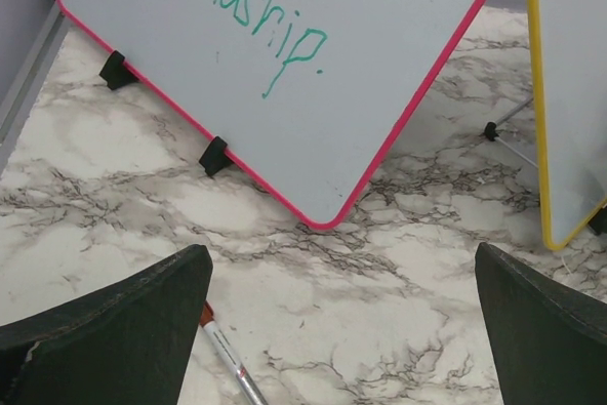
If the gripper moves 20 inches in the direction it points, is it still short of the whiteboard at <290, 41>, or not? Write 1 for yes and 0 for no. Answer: 0
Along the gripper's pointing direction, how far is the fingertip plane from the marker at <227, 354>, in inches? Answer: Approximately 1.8 inches
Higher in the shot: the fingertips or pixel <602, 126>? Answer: Pixel <602, 126>
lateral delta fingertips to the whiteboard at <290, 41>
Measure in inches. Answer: 2.0 inches to the left
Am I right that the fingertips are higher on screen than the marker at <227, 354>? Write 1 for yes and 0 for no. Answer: 1
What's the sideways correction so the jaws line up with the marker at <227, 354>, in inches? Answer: 3.8 inches to the left
